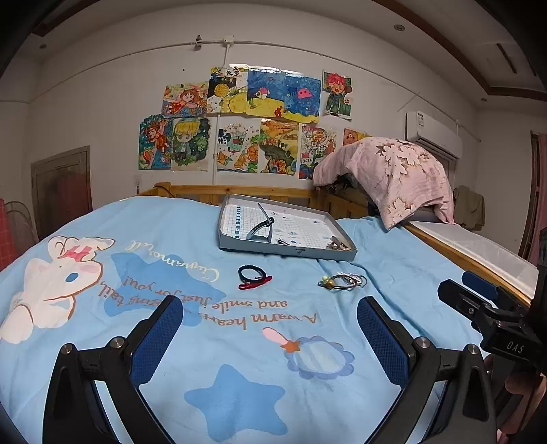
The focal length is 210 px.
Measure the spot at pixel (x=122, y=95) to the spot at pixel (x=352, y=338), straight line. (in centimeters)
173.4 centimetres
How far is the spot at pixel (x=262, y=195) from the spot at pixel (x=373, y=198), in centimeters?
74.7 centimetres
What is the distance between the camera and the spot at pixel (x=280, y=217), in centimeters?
65.5 centimetres
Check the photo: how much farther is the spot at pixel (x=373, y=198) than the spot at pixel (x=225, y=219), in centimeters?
16.8 centimetres
